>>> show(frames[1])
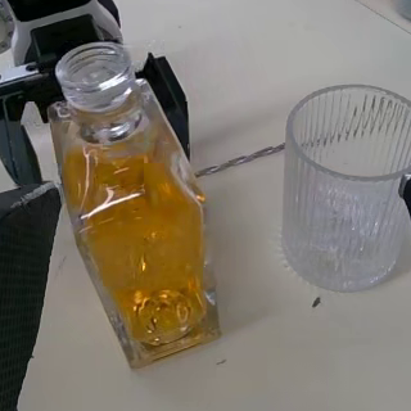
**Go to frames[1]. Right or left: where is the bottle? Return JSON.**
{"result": "left"}

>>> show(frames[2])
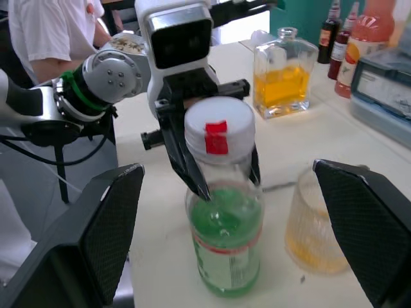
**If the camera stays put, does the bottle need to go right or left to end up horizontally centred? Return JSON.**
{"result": "left"}

